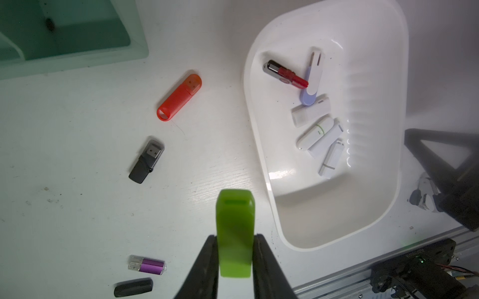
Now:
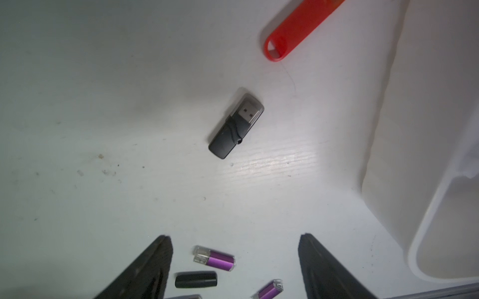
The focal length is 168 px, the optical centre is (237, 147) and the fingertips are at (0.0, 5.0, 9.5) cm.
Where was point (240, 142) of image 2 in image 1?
[151, 171]
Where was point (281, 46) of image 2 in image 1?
[166, 113]
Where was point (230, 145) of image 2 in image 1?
[144, 174]
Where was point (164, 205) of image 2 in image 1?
[100, 223]
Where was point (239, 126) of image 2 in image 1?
[147, 161]
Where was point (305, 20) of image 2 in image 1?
[178, 99]
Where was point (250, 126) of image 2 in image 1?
[156, 160]
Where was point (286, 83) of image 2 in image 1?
[177, 132]
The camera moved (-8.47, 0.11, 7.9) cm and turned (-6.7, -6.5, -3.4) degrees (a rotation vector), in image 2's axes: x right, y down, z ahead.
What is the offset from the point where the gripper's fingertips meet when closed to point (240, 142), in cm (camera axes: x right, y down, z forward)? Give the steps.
Same point in image 1: (151, 171)
Lens distortion: small
Without the rotation = (151, 171) rotated by (6.7, 6.5, 3.4) degrees = (174, 146)
Shift in x = 174 - 240 = -66 px
Pixels from centre = 174 - 237 = -63 px
Depth = (focal length * move right - pixels from centre * move ahead) / shift = (168 * (-8.47) - (-63) * 7.9) / (-66) = (-1422.96 - (-497.7)) / (-66) = -925.26 / (-66) = 14.0 cm
Right of the camera = (x - centre x) * depth / focal length = (240 - 237) * 14.0 / 168 = 0.2 cm
Down from the camera = (y - centre y) * depth / focal length = (142 - 147) * 14.0 / 168 = -0.4 cm
From the fingertips = (right, down, depth) - fingertips = (0.2, -0.4, 14.0) - (0.0, 5.0, 9.5) = (0.2, -5.4, 4.5) cm
Would closing now pinch that exact spot? no
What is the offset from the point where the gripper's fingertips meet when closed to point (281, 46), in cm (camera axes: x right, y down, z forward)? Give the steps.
Same point in image 1: (166, 113)
Lens distortion: small
Without the rotation = (166, 113) rotated by (6.7, 6.5, 3.4) degrees = (188, 90)
Shift in x = 188 - 281 = -93 px
Pixels from centre = 188 - 237 = -49 px
Depth = (focal length * move right - pixels from centre * move ahead) / shift = (168 * (-8.47) - (-49) * 7.9) / (-93) = (-1422.96 - (-387.1)) / (-93) = -1035.86 / (-93) = 11.1 cm
Right of the camera ~ 2.9 cm
Down from the camera ~ -6.3 cm
From the fingertips = (right, down, depth) - fingertips = (2.9, -6.3, 11.1) - (0.0, 5.0, 9.5) = (2.9, -11.3, 1.6) cm
Would closing now pinch that exact spot? no
